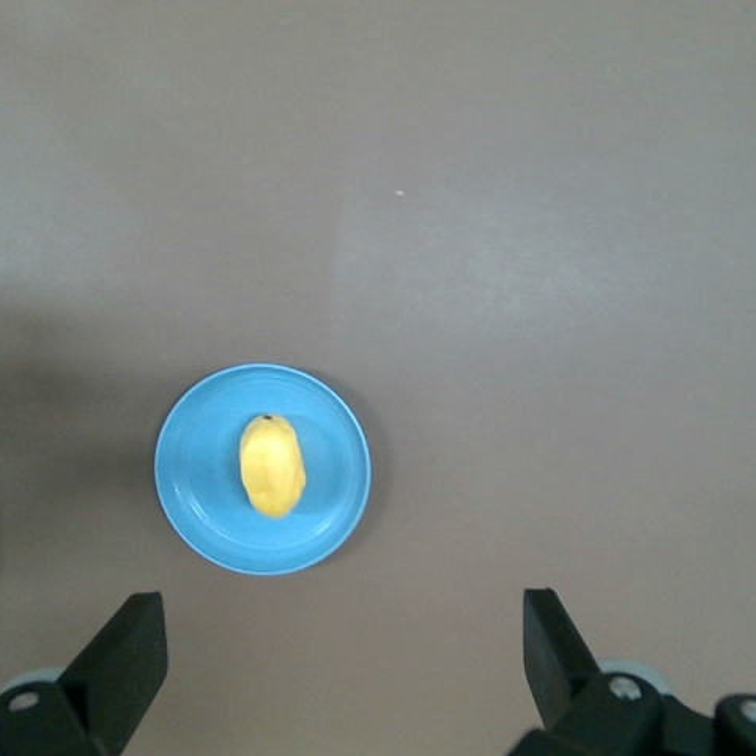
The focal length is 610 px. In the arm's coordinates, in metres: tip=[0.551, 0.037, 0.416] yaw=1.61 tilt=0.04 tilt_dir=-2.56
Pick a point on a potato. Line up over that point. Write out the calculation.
Potato: at (270, 463)
Going straight down, the gripper lands at: (377, 406)
Gap right in the picture: about -0.090 m
Gap up in the picture: about -0.040 m
Picture right, in the arm's axes = (cos(yaw), sin(yaw)) = (cos(1.61), sin(1.61)) = (-0.039, 0.999)
Picture up, in the arm's axes = (-sin(yaw), cos(yaw)) = (-0.999, -0.039)
Move = gap right * picture right + gap up * picture up = -0.090 * (-0.039, 0.999) + (-0.040) * (-0.999, -0.039) = (0.043, -0.088) m
New position = tip + move = (0.551, 0.037) + (0.043, -0.088) = (0.594, -0.051) m
Length of the move = sqrt(0.043^2 + (-0.088)^2) = 0.098 m
Lined up before the move (within 0.02 m)? 0.098 >= 0.02, so no
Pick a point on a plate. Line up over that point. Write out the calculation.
Plate: at (333, 496)
Going straight down, the gripper lands at: (377, 406)
Gap right in the picture: about -0.043 m
Gap up in the picture: about -0.084 m
Picture right, in the arm's axes = (cos(yaw), sin(yaw)) = (cos(1.61), sin(1.61)) = (-0.039, 0.999)
Picture up, in the arm's axes = (-sin(yaw), cos(yaw)) = (-0.999, -0.039)
Move = gap right * picture right + gap up * picture up = -0.043 * (-0.039, 0.999) + (-0.084) * (-0.999, -0.039) = (0.086, -0.040) m
New position = tip + move = (0.551, 0.037) + (0.086, -0.040) = (0.637, -0.003) m
Length of the move = sqrt(0.086^2 + (-0.040)^2) = 0.095 m
Lined up before the move (within 0.02 m)? 0.095 >= 0.02, so no
